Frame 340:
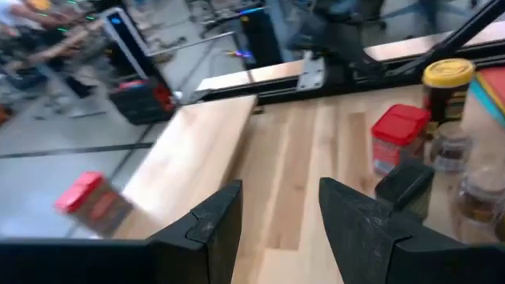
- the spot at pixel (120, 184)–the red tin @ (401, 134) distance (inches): 81.4
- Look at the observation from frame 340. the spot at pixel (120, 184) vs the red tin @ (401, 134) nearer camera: red tin @ (401, 134)
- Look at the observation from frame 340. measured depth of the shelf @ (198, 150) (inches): 18.5
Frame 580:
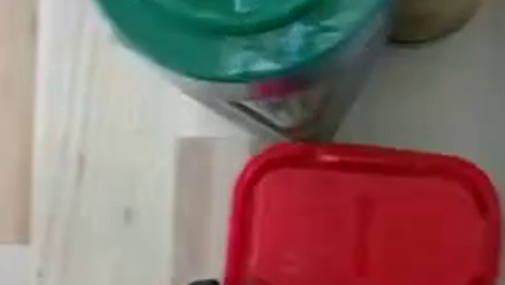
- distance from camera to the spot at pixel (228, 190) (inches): 7.5
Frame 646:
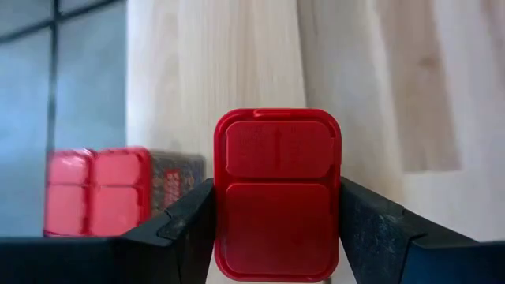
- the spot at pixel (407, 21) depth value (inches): 9.2
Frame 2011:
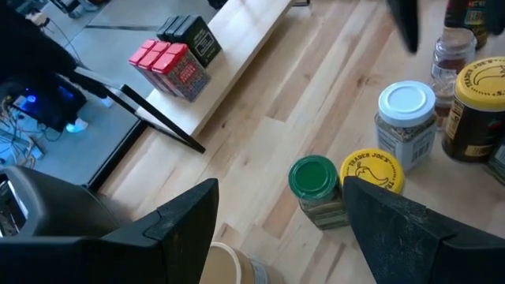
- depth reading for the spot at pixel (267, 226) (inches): 13.3
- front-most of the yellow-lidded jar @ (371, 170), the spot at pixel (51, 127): yellow-lidded jar @ (371, 170)
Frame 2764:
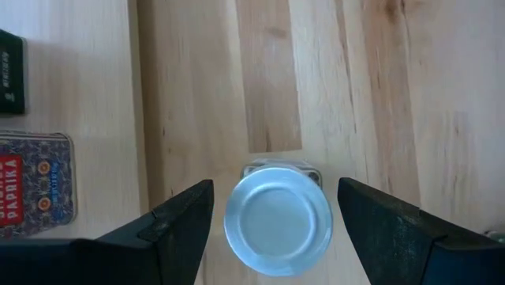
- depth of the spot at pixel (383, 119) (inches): 7.8
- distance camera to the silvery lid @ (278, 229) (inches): 4.1
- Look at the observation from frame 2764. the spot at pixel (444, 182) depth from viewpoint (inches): 7.6
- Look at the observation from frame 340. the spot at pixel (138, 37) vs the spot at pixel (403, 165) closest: spot at pixel (403, 165)
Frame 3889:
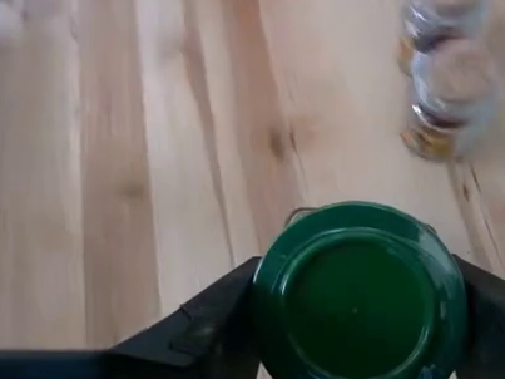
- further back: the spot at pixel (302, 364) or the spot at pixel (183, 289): spot at pixel (183, 289)
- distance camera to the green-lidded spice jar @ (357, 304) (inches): 3.1
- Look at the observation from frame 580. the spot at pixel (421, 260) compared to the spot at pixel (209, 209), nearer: spot at pixel (421, 260)
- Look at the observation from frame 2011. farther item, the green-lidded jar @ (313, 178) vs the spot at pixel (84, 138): spot at pixel (84, 138)
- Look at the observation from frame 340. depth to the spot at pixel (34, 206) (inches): 84.6
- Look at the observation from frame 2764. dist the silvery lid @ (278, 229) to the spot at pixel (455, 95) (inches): 7.2
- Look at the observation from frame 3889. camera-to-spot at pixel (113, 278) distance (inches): 9.5
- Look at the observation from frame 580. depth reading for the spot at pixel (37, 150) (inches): 7.8
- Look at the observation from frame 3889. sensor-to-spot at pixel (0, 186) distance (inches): 11.1
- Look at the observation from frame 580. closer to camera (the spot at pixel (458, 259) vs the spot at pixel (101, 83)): spot at pixel (458, 259)
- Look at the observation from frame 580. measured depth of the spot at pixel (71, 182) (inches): 7.7
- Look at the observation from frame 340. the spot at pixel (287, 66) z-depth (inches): 25.8
